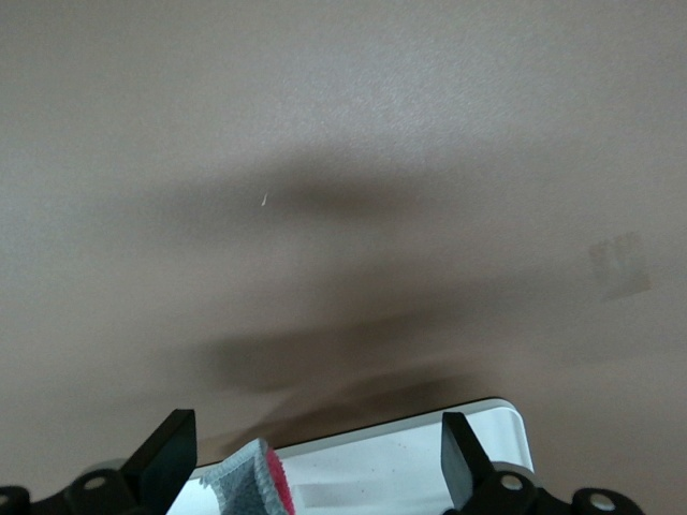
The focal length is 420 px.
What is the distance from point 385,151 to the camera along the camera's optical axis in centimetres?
17.8

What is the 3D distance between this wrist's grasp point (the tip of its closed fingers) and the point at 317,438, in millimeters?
56

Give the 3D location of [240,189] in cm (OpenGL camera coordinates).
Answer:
(-4.7, 3.2, -18.3)

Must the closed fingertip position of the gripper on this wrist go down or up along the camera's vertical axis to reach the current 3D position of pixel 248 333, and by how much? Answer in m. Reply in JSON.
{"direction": "up", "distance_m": 0.028}

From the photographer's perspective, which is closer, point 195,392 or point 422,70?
point 422,70

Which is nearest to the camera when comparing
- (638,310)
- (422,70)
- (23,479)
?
(422,70)

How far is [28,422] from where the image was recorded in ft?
0.700

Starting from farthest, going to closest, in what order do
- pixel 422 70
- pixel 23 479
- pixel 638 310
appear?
1. pixel 23 479
2. pixel 638 310
3. pixel 422 70

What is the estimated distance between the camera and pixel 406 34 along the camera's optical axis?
0.167 meters

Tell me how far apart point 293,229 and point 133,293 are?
0.083 meters

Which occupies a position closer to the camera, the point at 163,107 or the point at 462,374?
the point at 163,107

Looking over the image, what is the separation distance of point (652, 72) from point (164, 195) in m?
0.211

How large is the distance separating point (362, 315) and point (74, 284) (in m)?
0.137

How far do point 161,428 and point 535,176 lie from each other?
0.570 ft

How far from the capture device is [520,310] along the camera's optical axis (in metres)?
0.193

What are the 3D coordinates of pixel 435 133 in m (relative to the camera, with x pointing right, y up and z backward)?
(0.037, 0.054, -0.176)

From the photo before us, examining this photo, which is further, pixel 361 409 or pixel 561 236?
pixel 361 409

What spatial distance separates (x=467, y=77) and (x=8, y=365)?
10.07 inches

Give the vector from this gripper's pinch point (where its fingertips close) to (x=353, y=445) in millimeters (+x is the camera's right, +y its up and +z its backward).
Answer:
(14, -30, -43)

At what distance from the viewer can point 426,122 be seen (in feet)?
0.573

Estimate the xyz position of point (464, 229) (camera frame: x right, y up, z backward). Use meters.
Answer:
(0.052, 0.015, -0.185)

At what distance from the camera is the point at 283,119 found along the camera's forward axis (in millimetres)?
176

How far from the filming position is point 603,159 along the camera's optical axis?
0.176 metres

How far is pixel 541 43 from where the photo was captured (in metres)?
0.166

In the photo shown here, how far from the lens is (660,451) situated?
20.8cm

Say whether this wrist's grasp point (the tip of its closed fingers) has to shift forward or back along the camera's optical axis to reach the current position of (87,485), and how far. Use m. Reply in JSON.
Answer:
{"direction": "back", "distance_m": 0.063}

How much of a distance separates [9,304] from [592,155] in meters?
0.276
